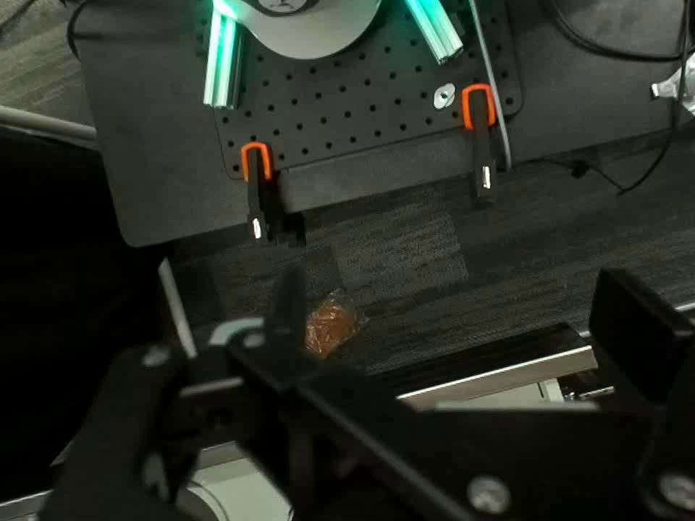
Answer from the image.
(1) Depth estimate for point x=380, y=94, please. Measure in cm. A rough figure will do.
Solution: 52 centimetres
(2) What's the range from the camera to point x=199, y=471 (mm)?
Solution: 535 millimetres
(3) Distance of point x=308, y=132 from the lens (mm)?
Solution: 545 millimetres
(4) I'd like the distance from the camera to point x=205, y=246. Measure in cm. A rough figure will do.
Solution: 137 centimetres
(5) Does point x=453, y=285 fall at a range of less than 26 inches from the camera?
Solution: No
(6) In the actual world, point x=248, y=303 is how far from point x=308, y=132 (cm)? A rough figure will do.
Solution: 87 centimetres
